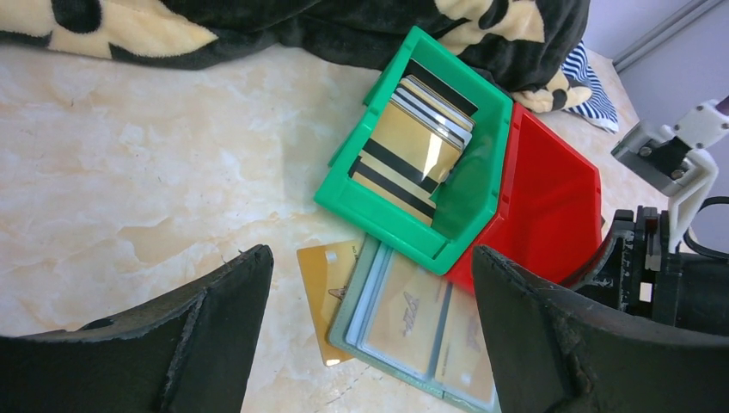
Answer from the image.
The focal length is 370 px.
(1) At which pixel can you see a green bin, and how far away, in cm?
Solution: (468,202), 29.7 centimeters
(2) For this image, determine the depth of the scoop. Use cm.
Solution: can't see any scoop
(3) Looking at this photo, what's the depth of the surface at (405,319)? Use cm.
Solution: 29.2
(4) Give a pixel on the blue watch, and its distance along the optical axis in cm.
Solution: not in view
(5) Give an estimate of the distance between the surface at (62,290) and the surface at (299,362). Use cm.
Solution: 14.2
